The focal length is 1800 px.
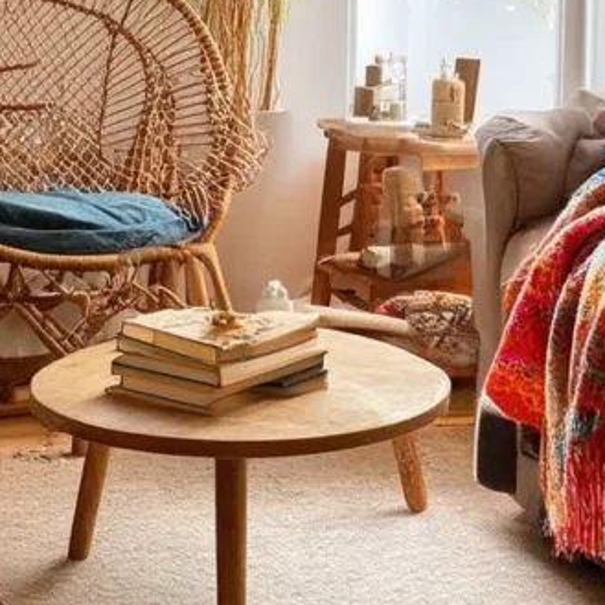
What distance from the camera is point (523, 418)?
2.89m

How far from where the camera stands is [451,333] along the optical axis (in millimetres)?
3737

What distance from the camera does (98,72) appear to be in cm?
389

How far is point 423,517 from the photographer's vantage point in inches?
122

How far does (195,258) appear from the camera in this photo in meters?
3.42

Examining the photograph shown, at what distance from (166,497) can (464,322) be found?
2.81ft

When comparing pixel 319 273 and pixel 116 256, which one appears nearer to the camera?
pixel 116 256

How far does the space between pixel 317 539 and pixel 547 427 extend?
0.46 meters

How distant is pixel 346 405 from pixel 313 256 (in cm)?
201

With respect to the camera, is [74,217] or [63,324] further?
[63,324]

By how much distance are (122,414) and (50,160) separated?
1.59 m

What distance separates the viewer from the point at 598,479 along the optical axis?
2.61 metres

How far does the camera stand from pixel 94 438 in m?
2.19

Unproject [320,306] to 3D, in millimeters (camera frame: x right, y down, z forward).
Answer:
(40, 7, 3947)

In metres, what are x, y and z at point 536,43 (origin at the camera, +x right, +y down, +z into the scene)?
(0.57, -0.64, 4.40)

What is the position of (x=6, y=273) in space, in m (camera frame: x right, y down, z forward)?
(-0.66, -0.07, 4.04)

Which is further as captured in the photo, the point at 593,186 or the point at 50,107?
the point at 50,107

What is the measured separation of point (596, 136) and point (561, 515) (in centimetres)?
83

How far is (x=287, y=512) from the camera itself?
3.12m

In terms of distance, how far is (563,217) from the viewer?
9.68ft

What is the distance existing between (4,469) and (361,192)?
110 cm
